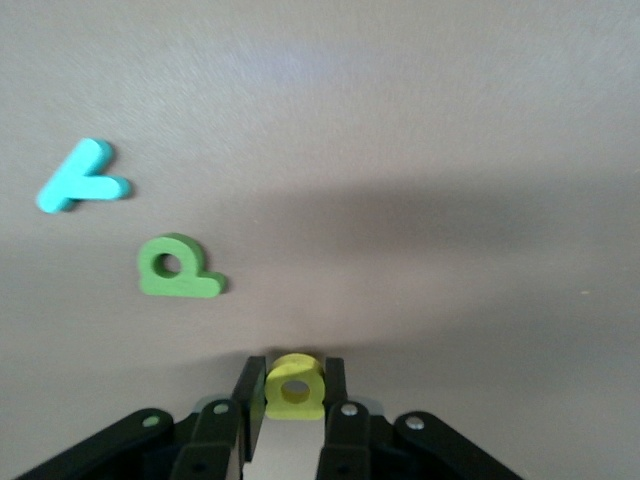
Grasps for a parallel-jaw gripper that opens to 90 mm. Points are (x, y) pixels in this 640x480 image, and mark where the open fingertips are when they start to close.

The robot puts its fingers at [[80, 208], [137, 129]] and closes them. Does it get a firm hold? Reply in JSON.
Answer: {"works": false, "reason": "slips"}

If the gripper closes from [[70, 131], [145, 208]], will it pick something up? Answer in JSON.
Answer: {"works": true}

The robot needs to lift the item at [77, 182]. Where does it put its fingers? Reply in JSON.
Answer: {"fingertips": [[72, 124], [110, 221]]}

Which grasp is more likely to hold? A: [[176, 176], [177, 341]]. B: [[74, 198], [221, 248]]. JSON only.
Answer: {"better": "A", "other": "slips"}

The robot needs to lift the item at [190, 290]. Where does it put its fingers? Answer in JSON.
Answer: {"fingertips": [[183, 206], [187, 315]]}

